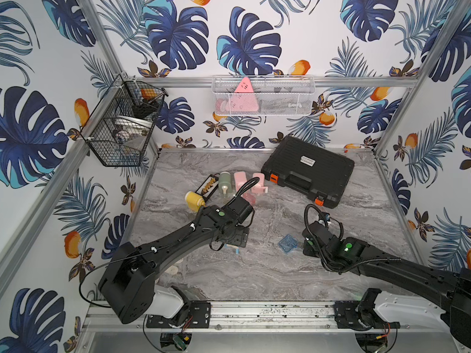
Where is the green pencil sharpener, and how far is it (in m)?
(225, 186), 1.019 m
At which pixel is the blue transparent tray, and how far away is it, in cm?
(287, 242), 92.1 cm
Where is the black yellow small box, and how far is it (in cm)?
(208, 187), 107.3 cm
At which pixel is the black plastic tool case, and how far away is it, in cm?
(330, 175), 104.9 cm
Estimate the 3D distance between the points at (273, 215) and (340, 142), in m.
0.58
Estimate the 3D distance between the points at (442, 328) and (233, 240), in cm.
54.4
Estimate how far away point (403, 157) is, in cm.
106.6
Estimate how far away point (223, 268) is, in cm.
86.1
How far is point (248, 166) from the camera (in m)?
1.17
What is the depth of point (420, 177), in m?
0.95
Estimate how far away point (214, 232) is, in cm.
56.2
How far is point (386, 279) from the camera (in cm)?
52.9
